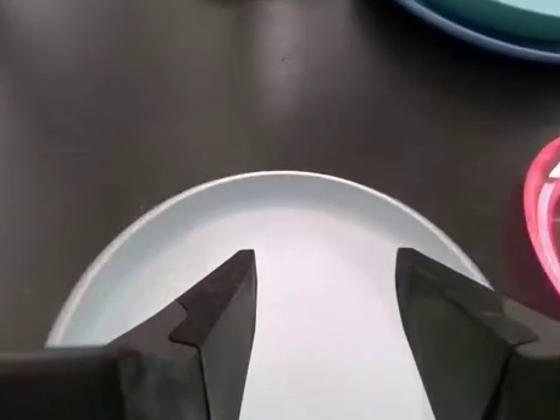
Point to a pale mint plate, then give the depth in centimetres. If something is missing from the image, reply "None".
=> [298, 235], 20 cm
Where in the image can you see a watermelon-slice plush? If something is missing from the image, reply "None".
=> None
